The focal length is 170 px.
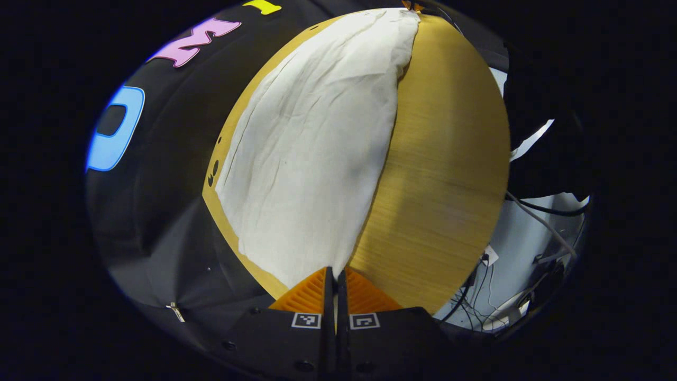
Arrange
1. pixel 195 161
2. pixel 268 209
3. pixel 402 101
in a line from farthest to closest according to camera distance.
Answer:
pixel 195 161
pixel 268 209
pixel 402 101

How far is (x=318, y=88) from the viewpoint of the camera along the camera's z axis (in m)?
0.193

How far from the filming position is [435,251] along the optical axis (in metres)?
0.106

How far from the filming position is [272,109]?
0.248m

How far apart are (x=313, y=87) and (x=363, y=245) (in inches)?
9.51

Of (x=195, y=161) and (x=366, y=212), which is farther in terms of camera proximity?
(x=195, y=161)

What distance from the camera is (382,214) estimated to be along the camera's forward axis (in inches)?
5.32

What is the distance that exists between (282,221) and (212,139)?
57.1 cm

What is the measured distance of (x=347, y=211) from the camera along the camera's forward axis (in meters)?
0.153

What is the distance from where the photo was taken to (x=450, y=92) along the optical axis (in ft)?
0.347

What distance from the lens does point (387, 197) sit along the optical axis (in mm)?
135

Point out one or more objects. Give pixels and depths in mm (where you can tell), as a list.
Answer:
- wooden table (449,159): 108 mm
- black cloth wall (158,174)

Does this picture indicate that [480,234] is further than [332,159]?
No

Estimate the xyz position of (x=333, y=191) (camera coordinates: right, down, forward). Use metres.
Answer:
(-0.005, -0.002, 0.164)

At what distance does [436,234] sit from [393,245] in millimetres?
36

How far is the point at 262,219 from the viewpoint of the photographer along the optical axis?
0.725 ft

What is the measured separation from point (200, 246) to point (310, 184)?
24.61 inches

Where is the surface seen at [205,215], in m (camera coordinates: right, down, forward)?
(-0.533, 0.098, 0.521)
